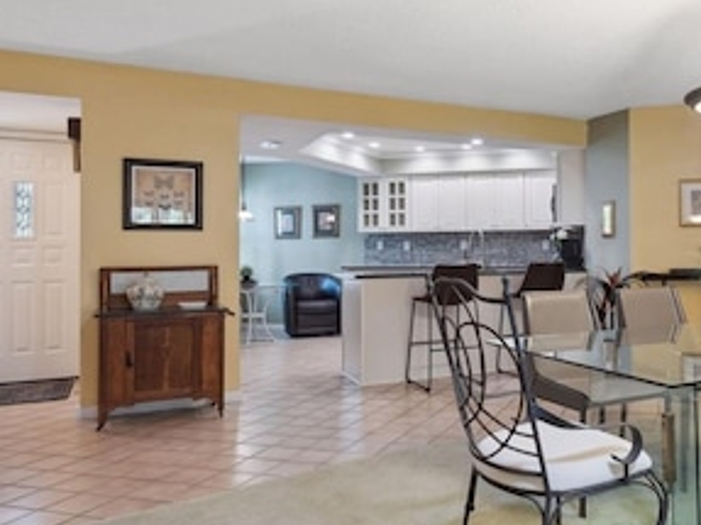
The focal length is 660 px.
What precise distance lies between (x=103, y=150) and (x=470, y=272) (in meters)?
2.69

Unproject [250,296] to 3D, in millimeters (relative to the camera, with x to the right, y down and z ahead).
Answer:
(-1227, 443, 9443)

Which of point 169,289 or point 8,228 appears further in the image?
point 8,228

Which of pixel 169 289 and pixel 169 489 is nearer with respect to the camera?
pixel 169 489

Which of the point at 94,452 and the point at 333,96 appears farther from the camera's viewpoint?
the point at 333,96

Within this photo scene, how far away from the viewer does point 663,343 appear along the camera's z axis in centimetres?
267

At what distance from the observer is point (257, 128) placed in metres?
6.09

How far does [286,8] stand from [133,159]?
180 centimetres

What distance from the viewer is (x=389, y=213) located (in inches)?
352

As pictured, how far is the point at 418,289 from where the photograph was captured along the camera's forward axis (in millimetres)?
5714

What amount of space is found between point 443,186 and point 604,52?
4577mm

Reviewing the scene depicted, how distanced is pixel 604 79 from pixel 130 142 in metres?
3.35

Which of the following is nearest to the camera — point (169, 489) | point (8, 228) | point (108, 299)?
point (169, 489)

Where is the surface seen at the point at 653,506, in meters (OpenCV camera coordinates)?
(1.30, 1.06, 2.65)

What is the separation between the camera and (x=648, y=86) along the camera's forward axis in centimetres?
470

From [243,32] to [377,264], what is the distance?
5.42 m

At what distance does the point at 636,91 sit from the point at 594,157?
1.15 m

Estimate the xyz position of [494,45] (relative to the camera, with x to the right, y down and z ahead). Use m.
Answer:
(0.91, -1.37, 3.99)

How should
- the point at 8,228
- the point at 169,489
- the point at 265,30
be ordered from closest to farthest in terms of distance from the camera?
the point at 169,489 < the point at 265,30 < the point at 8,228

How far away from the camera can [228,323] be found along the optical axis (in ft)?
16.8

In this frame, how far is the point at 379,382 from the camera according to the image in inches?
220

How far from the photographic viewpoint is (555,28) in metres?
3.64

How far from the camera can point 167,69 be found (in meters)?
4.92
